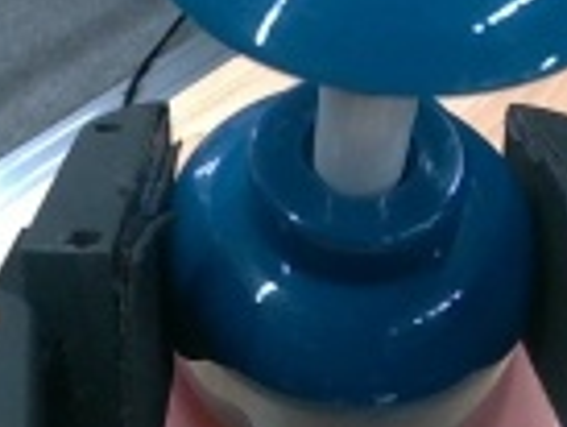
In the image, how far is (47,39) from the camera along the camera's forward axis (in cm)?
150.0

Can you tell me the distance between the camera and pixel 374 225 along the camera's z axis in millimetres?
72

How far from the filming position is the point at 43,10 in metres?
1.54

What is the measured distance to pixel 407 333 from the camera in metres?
0.08

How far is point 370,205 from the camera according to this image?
0.239ft

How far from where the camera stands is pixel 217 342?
8.2cm

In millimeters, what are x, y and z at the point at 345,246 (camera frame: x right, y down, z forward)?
(5, 3, 72)

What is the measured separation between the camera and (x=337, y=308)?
76 mm

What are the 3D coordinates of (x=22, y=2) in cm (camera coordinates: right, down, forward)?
(-45.8, -37.1, 156.6)

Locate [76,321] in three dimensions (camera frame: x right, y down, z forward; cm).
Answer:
(-1.7, 0.9, 7.5)

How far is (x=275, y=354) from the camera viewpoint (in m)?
0.08

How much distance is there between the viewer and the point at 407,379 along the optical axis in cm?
7.6
